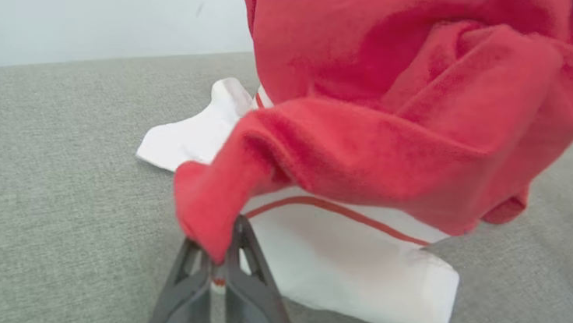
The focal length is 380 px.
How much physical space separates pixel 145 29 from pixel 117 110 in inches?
11.08

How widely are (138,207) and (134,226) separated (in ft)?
0.04

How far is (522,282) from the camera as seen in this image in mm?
233

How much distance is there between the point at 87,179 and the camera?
7.49 inches

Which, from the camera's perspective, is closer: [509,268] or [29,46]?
[509,268]

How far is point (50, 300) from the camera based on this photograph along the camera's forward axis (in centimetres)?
13.6

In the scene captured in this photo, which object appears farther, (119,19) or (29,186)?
(119,19)

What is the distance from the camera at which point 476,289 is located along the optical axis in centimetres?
21.6

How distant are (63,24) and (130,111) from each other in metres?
0.26

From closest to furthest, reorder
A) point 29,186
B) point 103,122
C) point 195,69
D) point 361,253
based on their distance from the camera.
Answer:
point 361,253 → point 29,186 → point 103,122 → point 195,69

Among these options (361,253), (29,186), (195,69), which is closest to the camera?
(361,253)

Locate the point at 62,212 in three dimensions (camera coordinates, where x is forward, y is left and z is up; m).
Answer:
(0.169, 0.109, -0.025)

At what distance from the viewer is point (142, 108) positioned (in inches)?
10.30

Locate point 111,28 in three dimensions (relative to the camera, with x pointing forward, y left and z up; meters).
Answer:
(0.460, 0.220, 0.170)

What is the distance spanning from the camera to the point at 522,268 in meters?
0.24

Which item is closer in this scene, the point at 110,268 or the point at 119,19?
the point at 110,268

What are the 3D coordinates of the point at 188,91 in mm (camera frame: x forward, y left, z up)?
(299, 78, 56)

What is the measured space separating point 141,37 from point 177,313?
1.626 ft

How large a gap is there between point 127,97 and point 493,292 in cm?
26.1

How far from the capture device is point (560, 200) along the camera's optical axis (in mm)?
316

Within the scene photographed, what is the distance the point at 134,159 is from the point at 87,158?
2.7 centimetres

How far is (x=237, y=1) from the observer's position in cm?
54.1

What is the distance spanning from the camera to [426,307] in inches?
6.71
